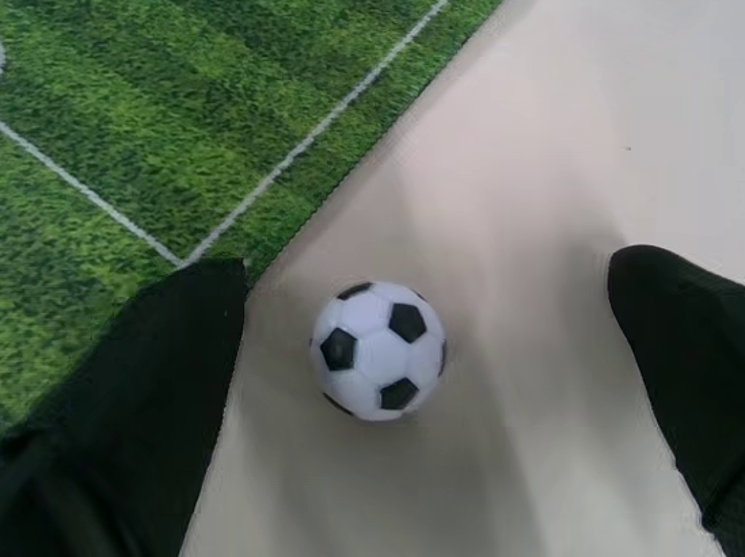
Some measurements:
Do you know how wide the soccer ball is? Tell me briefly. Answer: In reality, the soccer ball is 0.022 meters wide.
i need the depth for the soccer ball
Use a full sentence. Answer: The camera's distance to the soccer ball comes out to 0.085 meters.
